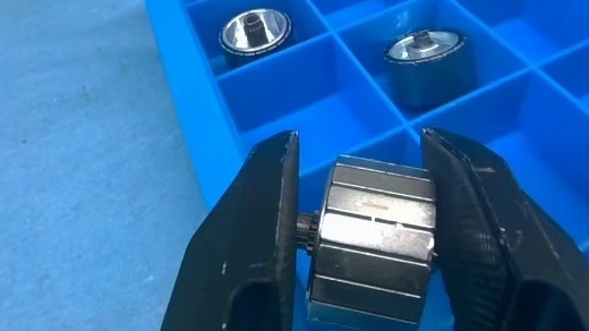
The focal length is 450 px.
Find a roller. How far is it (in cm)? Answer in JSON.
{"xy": [372, 240], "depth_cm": 8.2}
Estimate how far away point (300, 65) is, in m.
0.19
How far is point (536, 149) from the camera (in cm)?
16.7
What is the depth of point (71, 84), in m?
0.26
